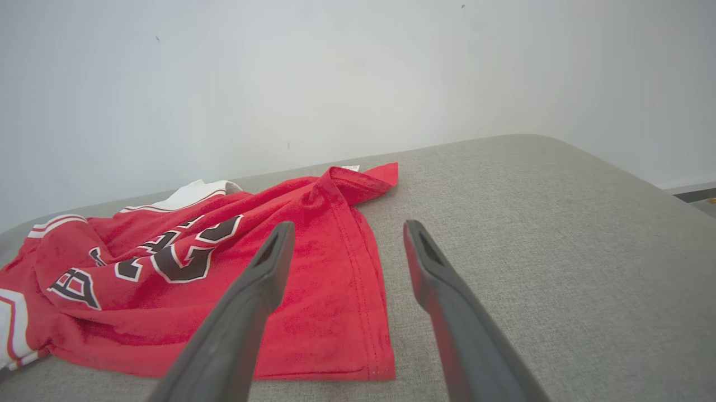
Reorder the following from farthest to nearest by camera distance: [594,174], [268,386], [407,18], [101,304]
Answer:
[407,18] → [594,174] → [101,304] → [268,386]

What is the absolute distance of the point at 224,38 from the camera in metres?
0.506

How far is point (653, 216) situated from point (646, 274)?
0.087 metres

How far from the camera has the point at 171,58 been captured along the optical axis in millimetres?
518

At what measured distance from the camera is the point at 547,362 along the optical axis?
154mm

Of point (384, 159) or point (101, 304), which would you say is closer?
point (101, 304)

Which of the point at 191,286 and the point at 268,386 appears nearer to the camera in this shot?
the point at 268,386

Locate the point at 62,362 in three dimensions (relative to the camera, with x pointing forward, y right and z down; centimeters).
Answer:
(19.8, -23.5, 11.1)

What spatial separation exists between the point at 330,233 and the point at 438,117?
457mm

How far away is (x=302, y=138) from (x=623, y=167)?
0.780 metres

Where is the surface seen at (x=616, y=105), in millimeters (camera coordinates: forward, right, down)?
(579, 566, -259)

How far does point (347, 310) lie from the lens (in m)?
0.195

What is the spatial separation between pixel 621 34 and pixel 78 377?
939 mm

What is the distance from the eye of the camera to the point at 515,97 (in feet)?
1.879

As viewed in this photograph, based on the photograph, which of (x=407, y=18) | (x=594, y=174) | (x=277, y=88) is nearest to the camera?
(x=594, y=174)

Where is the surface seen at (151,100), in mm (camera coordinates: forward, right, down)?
(553, -439, -257)

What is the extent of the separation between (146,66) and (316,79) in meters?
0.342

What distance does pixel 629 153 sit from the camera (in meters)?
0.632

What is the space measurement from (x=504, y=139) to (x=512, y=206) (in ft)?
0.746

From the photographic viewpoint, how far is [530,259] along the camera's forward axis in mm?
213

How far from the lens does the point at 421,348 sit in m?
0.172

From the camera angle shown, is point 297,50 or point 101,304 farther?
point 297,50

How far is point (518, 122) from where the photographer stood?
59.8cm
